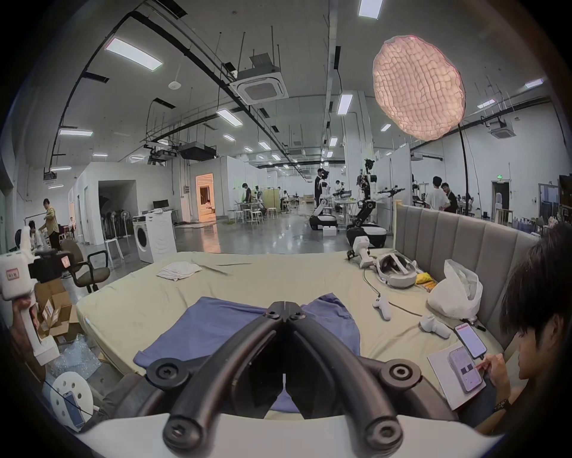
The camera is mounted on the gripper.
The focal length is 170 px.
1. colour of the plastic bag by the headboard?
white
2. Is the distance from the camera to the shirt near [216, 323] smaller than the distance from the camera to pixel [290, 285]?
yep
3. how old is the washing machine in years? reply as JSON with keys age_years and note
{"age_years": null, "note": "can't tell the machine's age from a photo"}
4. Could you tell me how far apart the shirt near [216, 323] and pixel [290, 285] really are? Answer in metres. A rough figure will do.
Looks like 0.4 m.
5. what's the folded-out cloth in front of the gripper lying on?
the padded bed
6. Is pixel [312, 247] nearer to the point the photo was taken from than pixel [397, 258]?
nope
